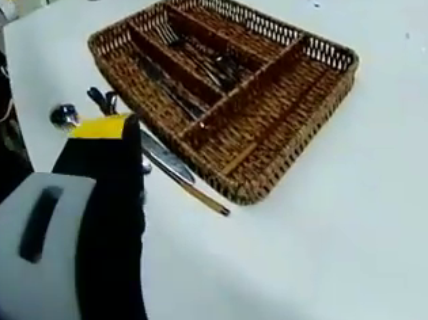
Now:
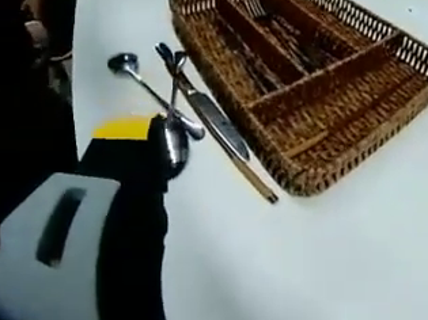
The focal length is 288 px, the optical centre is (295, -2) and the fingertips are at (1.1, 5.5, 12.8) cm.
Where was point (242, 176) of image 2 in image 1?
[193, 197]
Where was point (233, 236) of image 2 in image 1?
[202, 252]
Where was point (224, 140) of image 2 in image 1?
[169, 168]
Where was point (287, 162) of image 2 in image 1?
[224, 180]
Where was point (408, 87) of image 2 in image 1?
[322, 83]
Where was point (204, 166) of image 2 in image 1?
[159, 196]
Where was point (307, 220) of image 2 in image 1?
[258, 225]
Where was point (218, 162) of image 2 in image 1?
[169, 189]
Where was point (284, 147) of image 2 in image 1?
[221, 164]
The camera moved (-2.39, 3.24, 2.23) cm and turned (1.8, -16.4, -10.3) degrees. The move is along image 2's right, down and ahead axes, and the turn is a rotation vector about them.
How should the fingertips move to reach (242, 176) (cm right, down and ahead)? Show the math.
Match in image 1: (193, 197)
Lens distortion: too large to triangulate
Depth by eye: about 23.0 cm
Right of the camera: about -4.9 cm
Down from the camera: about 16.9 cm
Offset = (right, down, depth) - fingertips = (-4.9, 16.9, 23.0) - (1.1, 5.5, 12.8) = (-6.0, 11.4, 10.2) cm
Between the fingers? no
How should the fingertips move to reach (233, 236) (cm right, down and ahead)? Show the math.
Match in image 1: (202, 252)
Lens distortion: too large to triangulate
Depth by eye: about 16.7 cm
Right of the camera: about -5.0 cm
Down from the camera: about 19.2 cm
Offset = (right, down, depth) - fingertips = (-5.0, 19.2, 16.7) - (1.1, 5.5, 12.8) = (-6.1, 13.7, 3.9) cm
Between the fingers? no
